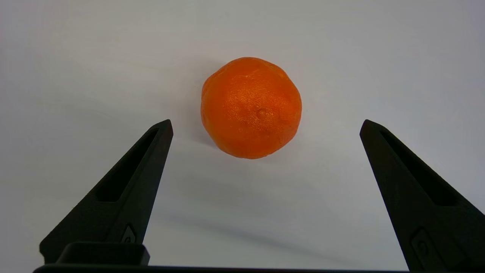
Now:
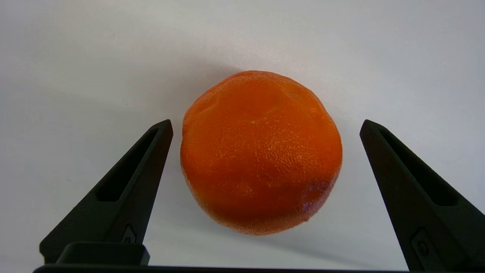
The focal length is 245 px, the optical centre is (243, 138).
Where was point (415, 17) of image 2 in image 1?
[353, 40]
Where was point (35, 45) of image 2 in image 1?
[90, 58]
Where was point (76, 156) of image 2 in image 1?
[110, 138]
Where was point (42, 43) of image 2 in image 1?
[95, 56]
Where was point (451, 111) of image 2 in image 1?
[388, 106]
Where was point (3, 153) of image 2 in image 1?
[58, 135]
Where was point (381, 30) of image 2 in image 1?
[331, 49]
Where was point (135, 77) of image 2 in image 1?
[157, 80]
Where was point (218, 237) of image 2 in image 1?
[217, 206]
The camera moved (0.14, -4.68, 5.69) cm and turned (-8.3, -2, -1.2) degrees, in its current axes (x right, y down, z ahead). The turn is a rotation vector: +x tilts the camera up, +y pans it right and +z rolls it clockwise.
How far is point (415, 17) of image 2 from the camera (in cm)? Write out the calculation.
Match in image 1: (353, 40)
Lens distortion: small
With the camera's turn undone = (353, 40) rotated by (8.3, 2, 1.2) degrees = (375, -4)
Disparity in x = 375 − 415 = -40 px
Pixels from centre = 375 − 243 = 132 px
Depth = (focal length × move right − pixels from centre × move ahead) ÷ disparity = (245 × 0.14 − 132 × 5.69) ÷ (-40) = (34.3 − 751.08) ÷ (-40) = -716.78 ÷ (-40) = 17.9 cm
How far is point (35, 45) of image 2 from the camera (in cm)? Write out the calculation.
Match in image 1: (90, 58)
Lens distortion: small
With the camera's turn undone = (90, 58) rotated by (8.3, 2, 1.2) degrees = (95, 15)
Disparity in x = 95 − 35 = 60 px
Pixels from centre = 95 − 243 = -148 px
Depth = (focal length × move right − pixels from centre × move ahead) ÷ disparity = (245 × 0.14 − (-148) × 5.69) ÷ 60 = (34.3 − (-842.12)) ÷ 60 = 876.42 ÷ 60 = 14.6 cm
